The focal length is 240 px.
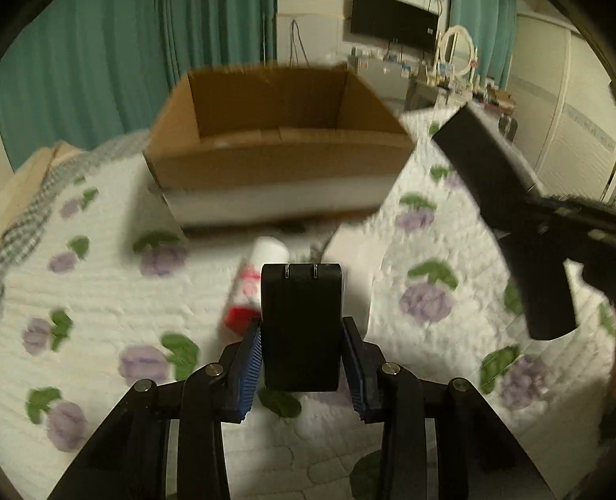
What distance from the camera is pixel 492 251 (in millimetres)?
197

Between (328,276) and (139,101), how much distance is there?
1845 mm

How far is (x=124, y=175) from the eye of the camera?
263mm

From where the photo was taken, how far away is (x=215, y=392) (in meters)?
0.06

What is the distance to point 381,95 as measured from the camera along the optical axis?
4.657 ft

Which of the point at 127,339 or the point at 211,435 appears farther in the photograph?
the point at 127,339

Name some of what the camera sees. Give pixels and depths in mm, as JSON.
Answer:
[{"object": "red cap", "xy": [251, 292], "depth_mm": 169}, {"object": "black charger block", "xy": [301, 328], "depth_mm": 106}, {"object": "cardboard box", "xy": [279, 166], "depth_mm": 169}, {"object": "white adapter", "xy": [361, 264], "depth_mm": 204}]

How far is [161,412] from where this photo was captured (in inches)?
2.03

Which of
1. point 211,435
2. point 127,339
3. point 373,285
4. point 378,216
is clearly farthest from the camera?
point 378,216

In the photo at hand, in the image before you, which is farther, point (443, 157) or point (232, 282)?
point (443, 157)

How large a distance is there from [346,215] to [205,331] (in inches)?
7.03

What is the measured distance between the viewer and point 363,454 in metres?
0.11

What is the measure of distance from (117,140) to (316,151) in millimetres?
478

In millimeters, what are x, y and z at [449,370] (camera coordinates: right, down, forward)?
(107, 88, 142)

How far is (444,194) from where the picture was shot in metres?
0.27

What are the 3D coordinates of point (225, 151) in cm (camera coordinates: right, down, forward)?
(-5.4, -6.6, 14.6)

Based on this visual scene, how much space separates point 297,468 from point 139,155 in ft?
1.40

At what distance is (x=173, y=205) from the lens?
17.7cm
